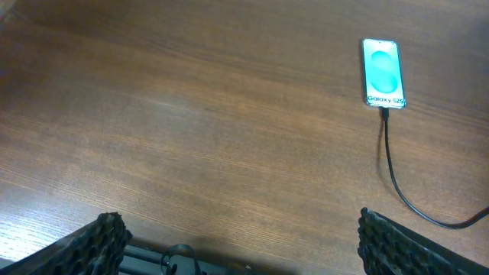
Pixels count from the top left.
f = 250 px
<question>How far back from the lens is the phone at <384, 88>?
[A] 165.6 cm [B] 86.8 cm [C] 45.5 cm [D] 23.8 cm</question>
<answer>[C]</answer>
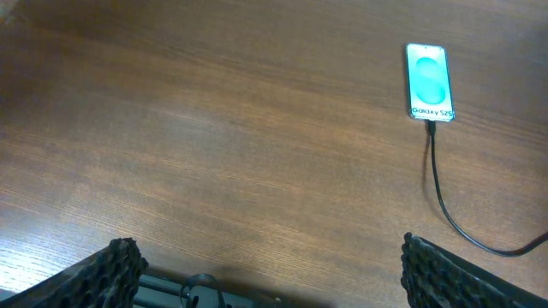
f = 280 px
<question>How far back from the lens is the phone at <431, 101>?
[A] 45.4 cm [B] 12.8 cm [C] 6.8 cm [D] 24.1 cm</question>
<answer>[A]</answer>
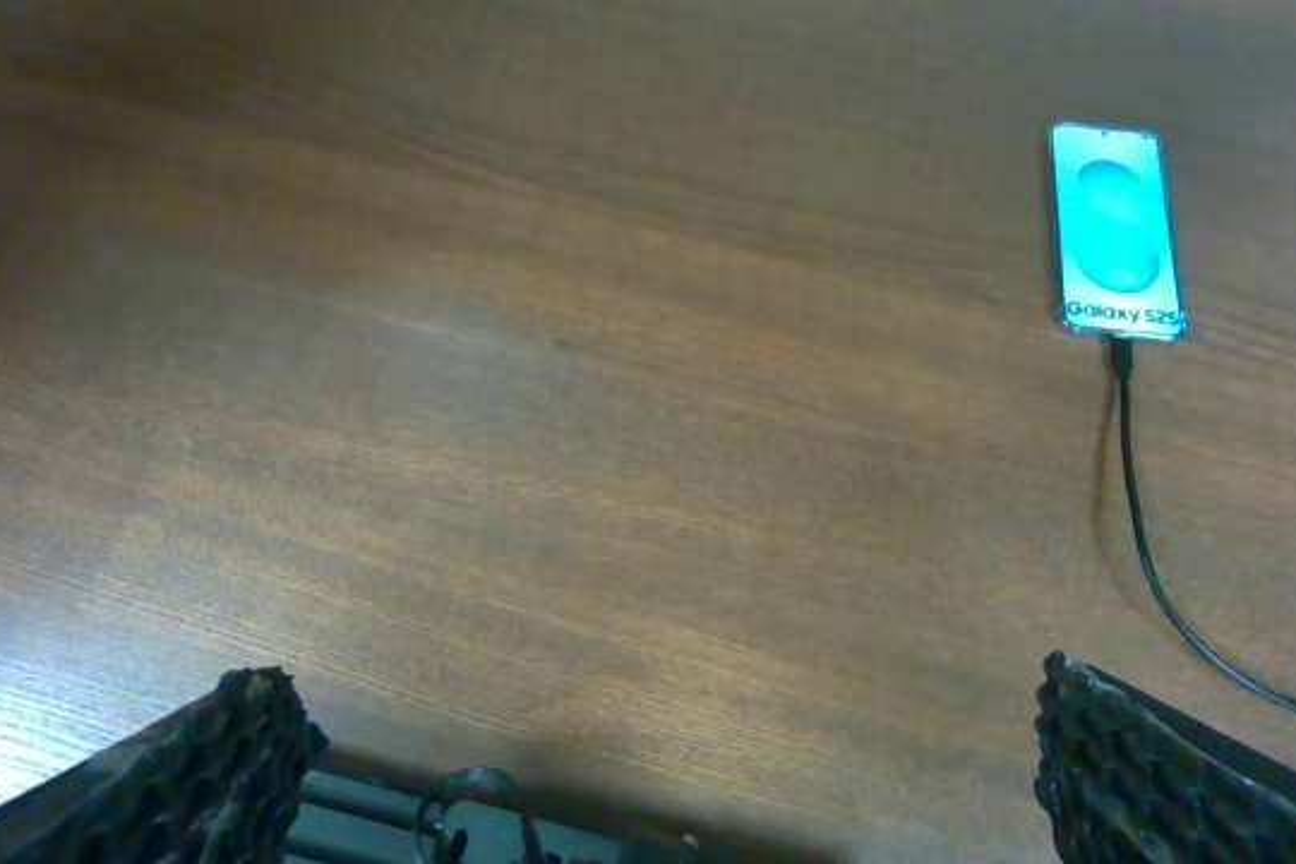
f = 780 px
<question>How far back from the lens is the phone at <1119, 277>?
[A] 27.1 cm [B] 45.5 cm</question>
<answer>[B]</answer>
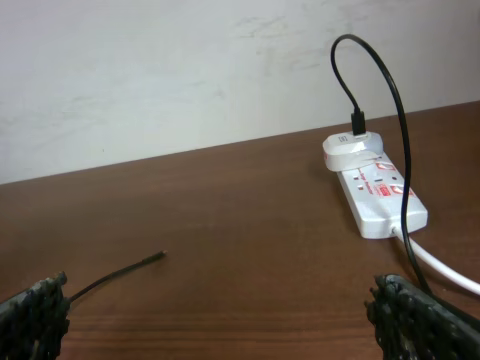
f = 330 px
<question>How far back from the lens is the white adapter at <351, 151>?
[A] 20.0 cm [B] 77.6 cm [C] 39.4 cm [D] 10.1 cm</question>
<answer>[C]</answer>
